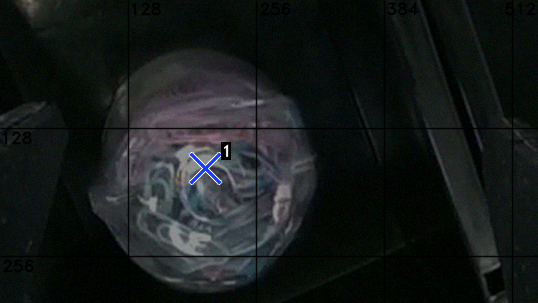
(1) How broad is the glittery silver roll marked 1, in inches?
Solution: 2.4 inches
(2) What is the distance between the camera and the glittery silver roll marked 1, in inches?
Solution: 8.3 inches
